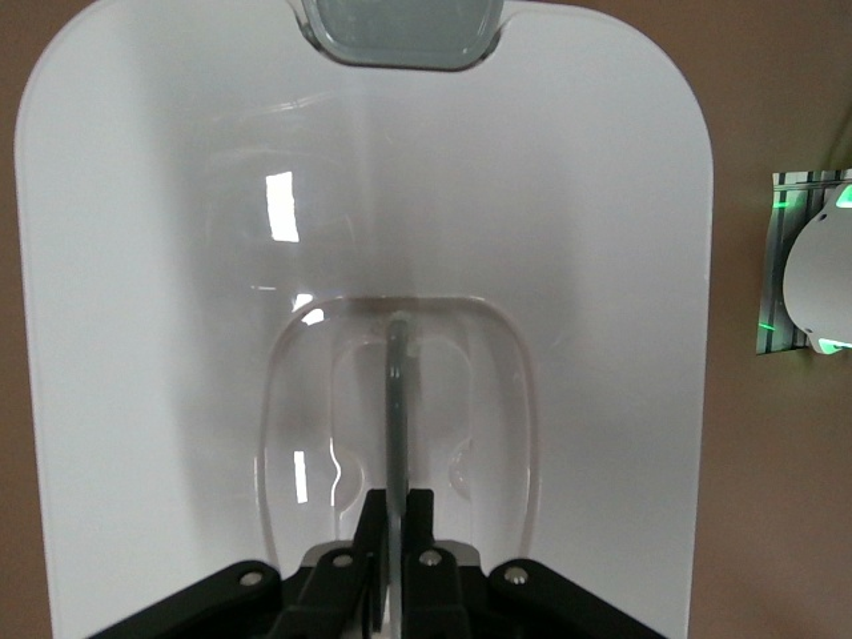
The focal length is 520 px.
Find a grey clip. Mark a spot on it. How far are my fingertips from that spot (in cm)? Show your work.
Where the fingertips would meet: at (397, 520), depth ~ 16.4 cm
Grey clip: at (400, 28), depth ~ 16.9 cm
Ahead = object depth - fingertip depth = 16.9 - 16.4 = 0.5 cm
Right of the fingertips ~ 0.0 cm
Down from the fingertips ~ -16.0 cm
Straight-line distance = sqrt(ahead**2 + right**2 + down**2) = sqrt(0.5**2 + 0.0**2 + (-16.0)**2) = 16.0 cm
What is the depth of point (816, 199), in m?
0.549
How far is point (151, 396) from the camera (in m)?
0.172
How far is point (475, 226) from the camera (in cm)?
18.4
